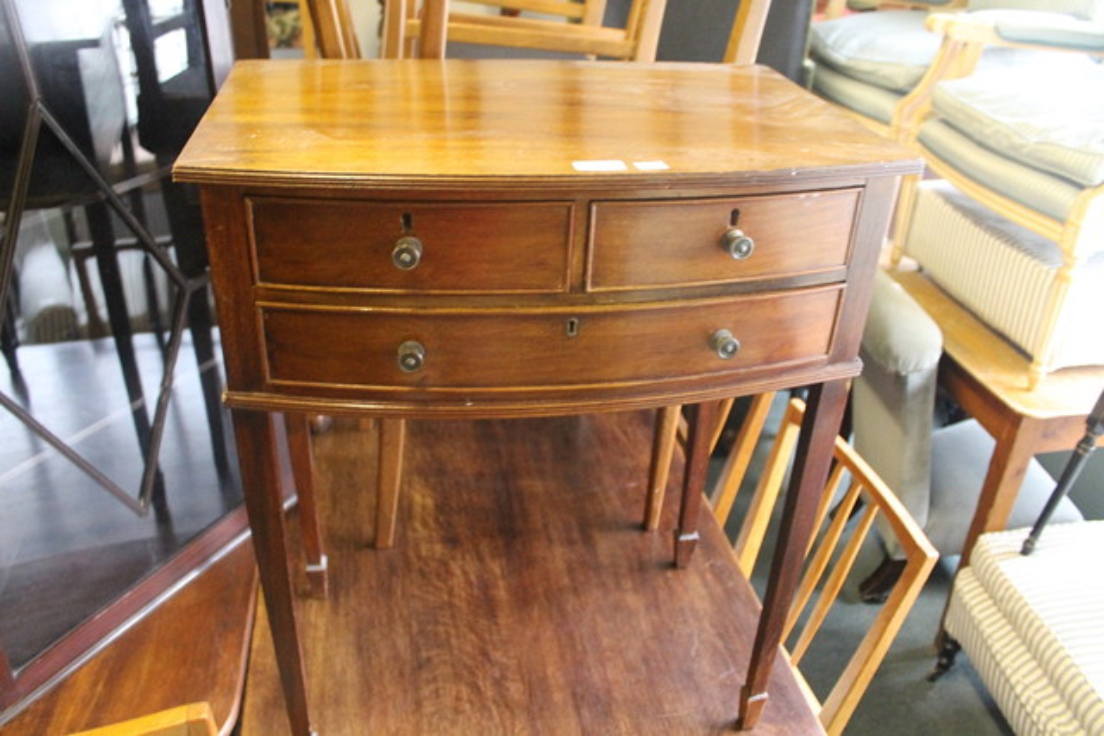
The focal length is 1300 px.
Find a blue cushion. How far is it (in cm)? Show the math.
Position in the image: (877, 47)
Endpoints: (809, 42), (937, 50)
Size in pixels = √((937 − 809)² + (50 − 42)²) = 128 px
Actual size ≈ 25.2 cm
Distance from the camera = focal length × actual size ÷ size in pixels = 1300 × 25.2 ÷ 128 = 255.9 cm
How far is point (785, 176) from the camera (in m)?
1.116
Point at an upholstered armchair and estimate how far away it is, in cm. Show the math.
Position in the image: (922, 438)
Endpoints: (877, 276), (959, 552)
Size in pixels = √((959 − 877)² + (552 − 276)²) = 288 px
Actual size ≈ 39.6 cm
Distance from the camera = focal length × actual size ÷ size in pixels = 1300 × 39.6 ÷ 288 = 178.8 cm
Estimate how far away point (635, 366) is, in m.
1.173
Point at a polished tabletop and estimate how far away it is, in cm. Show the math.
Position in the image: (516, 123)
Endpoints: (206, 123), (915, 164)
Size in pixels = √((915 − 206)² + (164 − 123)²) = 710 px
Actual size ≈ 64.6 cm
Distance from the camera = focal length × actual size ÷ size in pixels = 1300 × 64.6 ÷ 710 = 118.3 cm
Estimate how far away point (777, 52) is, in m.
2.160
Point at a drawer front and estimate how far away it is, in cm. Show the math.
Position in the image: (547, 343)
Endpoints: (268, 354), (832, 333)
Size in pixels = √((832 − 268)² + (354 − 333)²) = 564 px
Actual size ≈ 49.7 cm
Distance from the camera = focal length × actual size ÷ size in pixels = 1300 × 49.7 ÷ 564 = 114.6 cm
